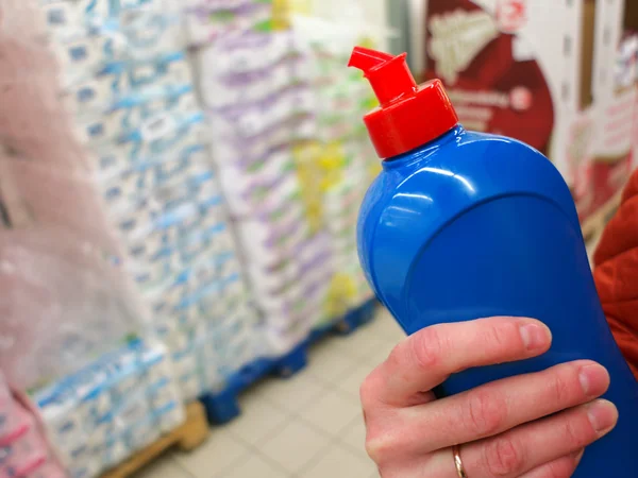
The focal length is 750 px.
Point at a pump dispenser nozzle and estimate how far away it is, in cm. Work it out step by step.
Position in the image: (402, 104)
Edge pixels: (361, 47), (427, 141)
Size in pixels = √((427 - 361)² + (141 - 47)²) = 115 px
Physical size ≈ 5.0 cm
Depth = focal length × physical size / size in pixels = 750 × 5.0 / 115 = 32.6 cm
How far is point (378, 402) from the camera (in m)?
0.33
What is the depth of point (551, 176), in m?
0.32
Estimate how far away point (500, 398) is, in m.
0.31
